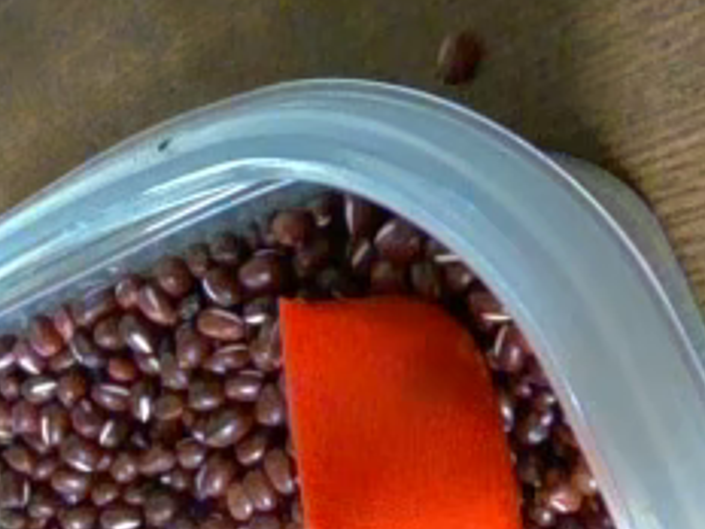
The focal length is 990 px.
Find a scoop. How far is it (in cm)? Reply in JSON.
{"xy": [393, 402], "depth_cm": 12.8}
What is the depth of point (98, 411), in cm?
17.6
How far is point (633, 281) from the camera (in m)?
0.098
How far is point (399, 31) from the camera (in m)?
0.178
